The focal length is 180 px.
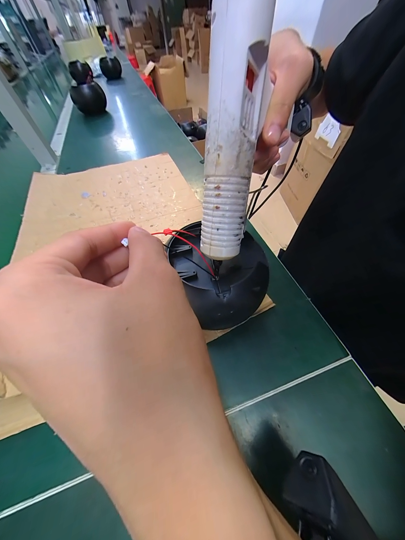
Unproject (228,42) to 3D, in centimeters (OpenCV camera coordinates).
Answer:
(1.6, -13.7, 10.8)

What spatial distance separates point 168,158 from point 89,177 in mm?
209

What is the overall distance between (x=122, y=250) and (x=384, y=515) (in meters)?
0.306

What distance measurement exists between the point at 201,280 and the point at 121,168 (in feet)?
1.451

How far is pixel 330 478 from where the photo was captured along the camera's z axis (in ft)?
0.370

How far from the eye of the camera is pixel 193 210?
37.2 centimetres

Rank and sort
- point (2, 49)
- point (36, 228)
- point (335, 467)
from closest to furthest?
1. point (335, 467)
2. point (36, 228)
3. point (2, 49)

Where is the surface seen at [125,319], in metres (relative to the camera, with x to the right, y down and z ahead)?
(-0.027, 0.017, 0.062)

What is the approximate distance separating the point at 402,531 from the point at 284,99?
1.205ft

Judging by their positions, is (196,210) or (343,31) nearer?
(196,210)

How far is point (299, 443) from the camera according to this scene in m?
0.176

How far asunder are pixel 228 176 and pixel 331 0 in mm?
1788

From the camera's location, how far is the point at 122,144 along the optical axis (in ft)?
1.995

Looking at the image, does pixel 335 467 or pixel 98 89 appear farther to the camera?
pixel 98 89

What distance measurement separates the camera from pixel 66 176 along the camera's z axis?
0.457 meters

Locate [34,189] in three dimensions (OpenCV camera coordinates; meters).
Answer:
(-0.387, -0.186, 0.413)

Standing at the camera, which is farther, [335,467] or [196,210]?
[196,210]

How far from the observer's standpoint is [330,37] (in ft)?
3.629

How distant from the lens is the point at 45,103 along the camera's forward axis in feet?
5.008

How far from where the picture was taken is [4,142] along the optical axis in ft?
3.475

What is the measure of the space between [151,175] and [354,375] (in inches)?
20.69

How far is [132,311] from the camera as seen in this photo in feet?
0.212

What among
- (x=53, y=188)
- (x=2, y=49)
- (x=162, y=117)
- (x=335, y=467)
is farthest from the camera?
(x=2, y=49)
